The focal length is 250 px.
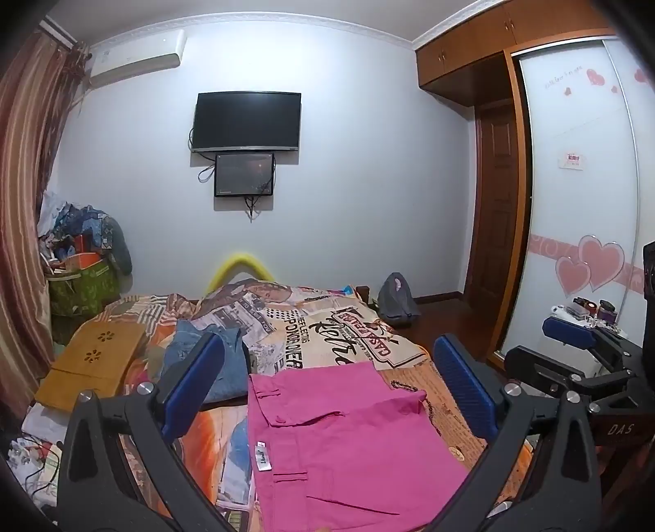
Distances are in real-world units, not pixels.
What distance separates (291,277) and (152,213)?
1137 millimetres

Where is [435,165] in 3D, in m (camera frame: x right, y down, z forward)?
(0.950, -0.873, 1.974)

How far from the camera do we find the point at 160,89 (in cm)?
116.8

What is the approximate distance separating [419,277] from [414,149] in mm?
1144

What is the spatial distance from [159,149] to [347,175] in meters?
1.385

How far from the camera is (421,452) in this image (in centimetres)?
29.1

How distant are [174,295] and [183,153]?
3.222 ft

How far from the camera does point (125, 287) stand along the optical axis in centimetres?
144.2

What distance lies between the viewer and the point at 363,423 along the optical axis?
14.57 inches

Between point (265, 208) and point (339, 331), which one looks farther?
point (265, 208)

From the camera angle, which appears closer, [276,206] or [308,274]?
[276,206]

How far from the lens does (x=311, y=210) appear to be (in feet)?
5.769

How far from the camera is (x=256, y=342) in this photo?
0.740 m

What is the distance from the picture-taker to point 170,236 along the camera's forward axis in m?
1.491

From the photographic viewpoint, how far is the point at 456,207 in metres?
2.150

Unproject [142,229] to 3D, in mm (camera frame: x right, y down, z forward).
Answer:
(-1315, -239, 1405)

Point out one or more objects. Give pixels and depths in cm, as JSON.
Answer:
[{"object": "patterned bedspread", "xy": [328, 327], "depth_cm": 77.2}]

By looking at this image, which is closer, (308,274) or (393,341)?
(393,341)
